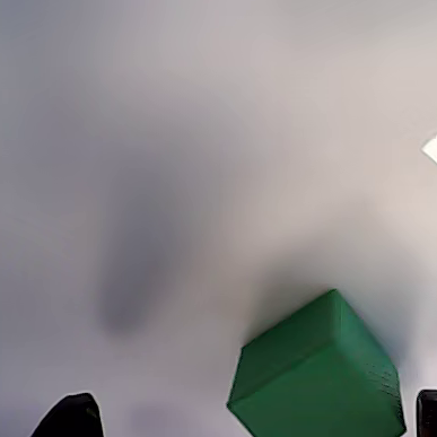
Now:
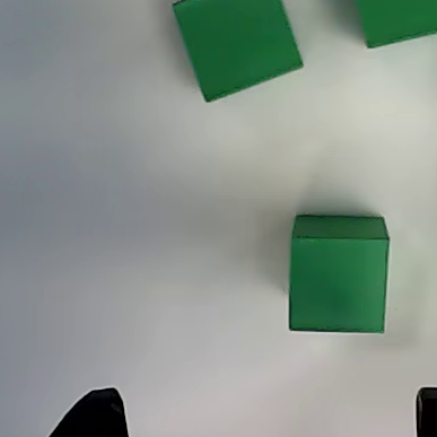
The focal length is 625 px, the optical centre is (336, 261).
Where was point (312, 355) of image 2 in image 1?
out of view
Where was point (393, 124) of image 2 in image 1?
out of view
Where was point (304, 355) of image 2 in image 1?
out of view
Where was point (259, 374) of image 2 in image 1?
out of view
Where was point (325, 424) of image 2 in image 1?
out of view
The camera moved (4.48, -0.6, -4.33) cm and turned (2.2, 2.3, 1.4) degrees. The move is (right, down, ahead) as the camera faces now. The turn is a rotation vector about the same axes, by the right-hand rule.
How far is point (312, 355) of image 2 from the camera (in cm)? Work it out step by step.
Match in image 1: out of view, so can't triangulate
Depth by eye ≈ 15.2 cm
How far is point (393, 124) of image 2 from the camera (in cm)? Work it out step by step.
Match in image 1: out of view, so can't triangulate
Depth by eye ≈ 14.2 cm
